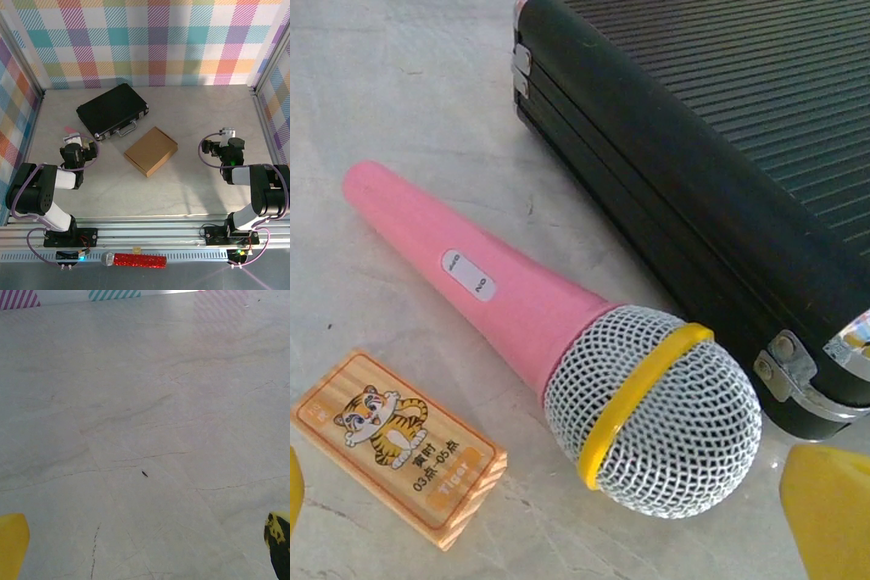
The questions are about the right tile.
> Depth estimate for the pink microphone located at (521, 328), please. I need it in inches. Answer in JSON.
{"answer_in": 5.4}
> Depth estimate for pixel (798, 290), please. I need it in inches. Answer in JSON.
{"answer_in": 4.7}
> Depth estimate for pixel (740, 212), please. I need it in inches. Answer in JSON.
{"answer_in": 5.2}
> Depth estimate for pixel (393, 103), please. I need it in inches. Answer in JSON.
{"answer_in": 10.2}
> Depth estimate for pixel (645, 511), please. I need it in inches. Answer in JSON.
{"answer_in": 4.5}
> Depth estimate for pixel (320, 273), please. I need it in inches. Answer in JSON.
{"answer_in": 7.1}
